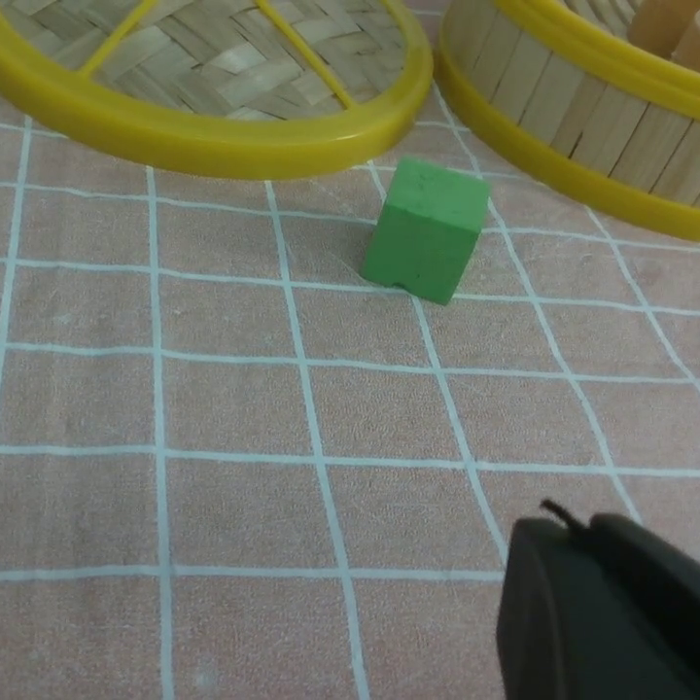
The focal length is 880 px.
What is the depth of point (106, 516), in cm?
23.1
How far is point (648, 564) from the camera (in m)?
0.10
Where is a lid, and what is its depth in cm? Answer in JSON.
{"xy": [197, 136], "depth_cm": 33.8}
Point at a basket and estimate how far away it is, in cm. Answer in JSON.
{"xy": [636, 146], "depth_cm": 36.3}
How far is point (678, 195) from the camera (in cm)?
36.9
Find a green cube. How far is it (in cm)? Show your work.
Position in the image: (428, 231)
Edges: (406, 290), (449, 170)
Size in pixels = sqrt((449 - 406)**2 + (290 - 170)**2) = 127 px
Real size ~ 4.6 cm
Distance = focal length * real size / size in pixels = 880 * 4.6 / 127 = 31.9 cm
